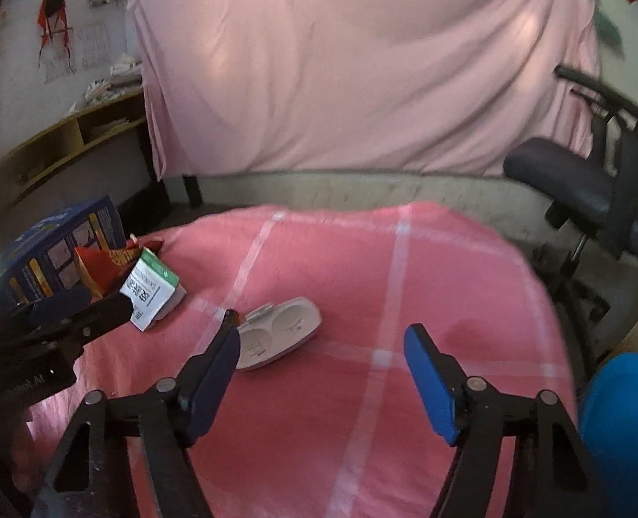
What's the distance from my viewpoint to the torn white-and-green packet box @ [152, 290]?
169 mm
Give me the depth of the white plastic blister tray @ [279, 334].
143 mm
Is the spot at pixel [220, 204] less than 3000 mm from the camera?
yep
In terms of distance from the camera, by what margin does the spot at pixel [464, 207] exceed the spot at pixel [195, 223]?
763 mm
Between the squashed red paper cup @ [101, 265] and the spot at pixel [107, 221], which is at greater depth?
the spot at pixel [107, 221]
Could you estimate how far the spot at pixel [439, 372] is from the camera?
78 mm
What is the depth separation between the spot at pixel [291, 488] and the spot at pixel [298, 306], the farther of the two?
68 mm
